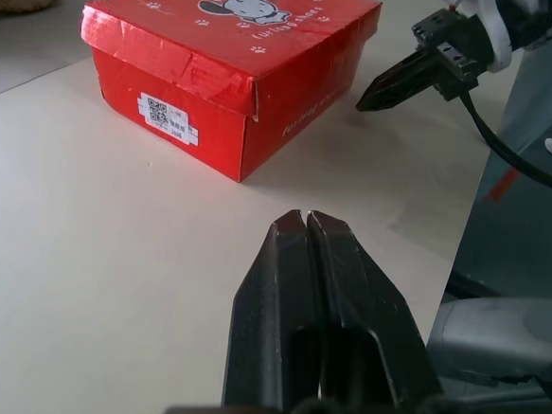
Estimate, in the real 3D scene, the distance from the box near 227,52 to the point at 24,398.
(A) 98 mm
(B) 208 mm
(B)
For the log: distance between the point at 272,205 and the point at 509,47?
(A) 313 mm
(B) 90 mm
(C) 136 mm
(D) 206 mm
(D)
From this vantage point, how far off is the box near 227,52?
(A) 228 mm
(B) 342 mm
(A)
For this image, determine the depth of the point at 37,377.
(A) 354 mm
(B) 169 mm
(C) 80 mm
(B)
